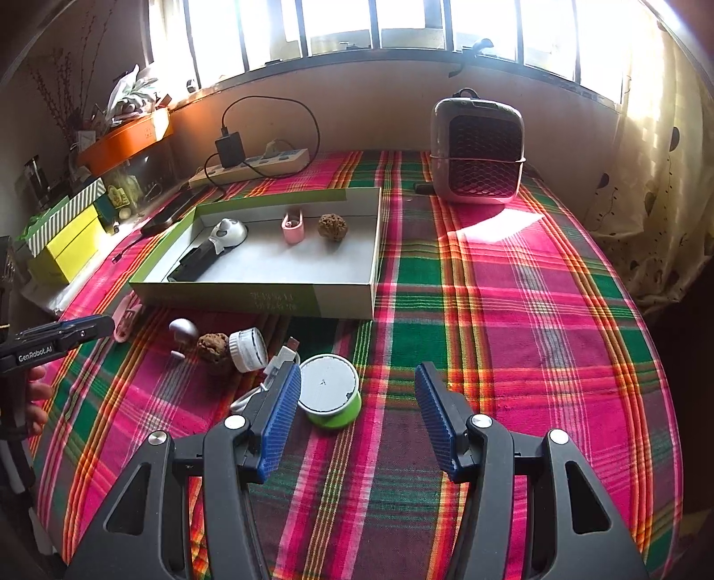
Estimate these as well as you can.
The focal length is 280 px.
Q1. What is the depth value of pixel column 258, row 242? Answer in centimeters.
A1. 28.1

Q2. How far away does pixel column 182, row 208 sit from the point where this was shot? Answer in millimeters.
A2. 381

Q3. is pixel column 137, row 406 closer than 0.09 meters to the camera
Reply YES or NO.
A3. NO.

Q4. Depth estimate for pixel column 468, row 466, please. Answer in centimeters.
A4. 6.1

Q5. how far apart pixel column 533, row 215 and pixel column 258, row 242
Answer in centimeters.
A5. 33.9

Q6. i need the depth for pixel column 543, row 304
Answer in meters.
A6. 0.188

